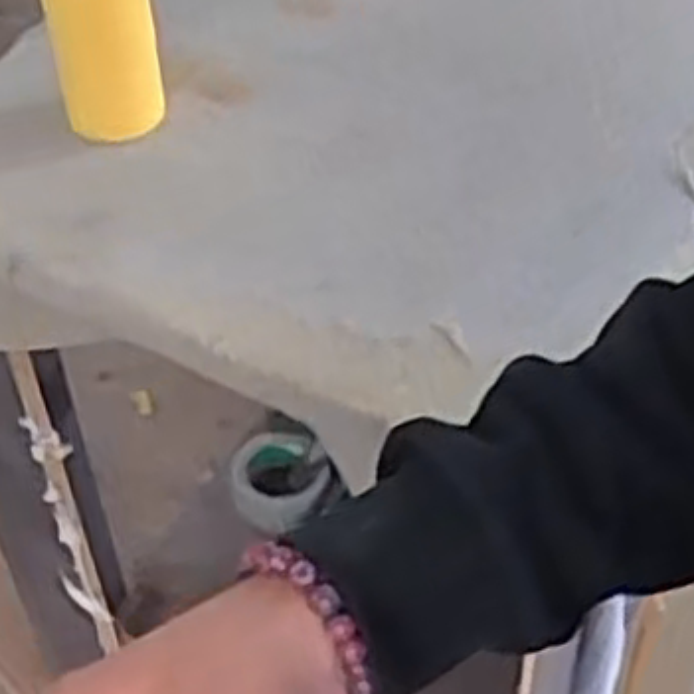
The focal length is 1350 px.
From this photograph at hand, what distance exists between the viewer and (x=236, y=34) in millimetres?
1007

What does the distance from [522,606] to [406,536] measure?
2.19 inches

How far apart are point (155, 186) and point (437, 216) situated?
186 mm

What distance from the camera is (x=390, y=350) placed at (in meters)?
0.775

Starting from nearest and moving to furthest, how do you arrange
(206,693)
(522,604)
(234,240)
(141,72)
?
1. (206,693)
2. (522,604)
3. (234,240)
4. (141,72)

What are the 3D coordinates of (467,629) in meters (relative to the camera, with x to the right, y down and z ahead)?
(0.042, 0.099, 0.465)

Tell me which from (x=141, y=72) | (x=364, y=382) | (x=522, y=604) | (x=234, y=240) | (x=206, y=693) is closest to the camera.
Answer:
(x=206, y=693)

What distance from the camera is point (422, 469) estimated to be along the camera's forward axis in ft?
1.530

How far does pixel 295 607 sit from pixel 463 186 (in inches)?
20.73

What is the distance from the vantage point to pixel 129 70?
0.979 metres

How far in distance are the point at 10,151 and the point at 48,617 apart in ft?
1.564

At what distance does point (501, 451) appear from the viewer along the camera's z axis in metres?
0.453

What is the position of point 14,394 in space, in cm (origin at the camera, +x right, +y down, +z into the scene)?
(-24.5, 3.5, 98.3)

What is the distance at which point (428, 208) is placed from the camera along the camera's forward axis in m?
0.888

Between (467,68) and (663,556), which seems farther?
(467,68)

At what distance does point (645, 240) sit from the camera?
2.754 feet

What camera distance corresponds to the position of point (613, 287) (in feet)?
2.677

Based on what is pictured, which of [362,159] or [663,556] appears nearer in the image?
[663,556]

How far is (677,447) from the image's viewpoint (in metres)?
0.487

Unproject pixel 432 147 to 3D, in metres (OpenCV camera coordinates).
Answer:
(0.057, -0.134, 0.933)

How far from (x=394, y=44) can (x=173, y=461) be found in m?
1.219

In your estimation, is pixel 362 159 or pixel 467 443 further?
pixel 362 159

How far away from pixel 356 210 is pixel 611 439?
1.419ft
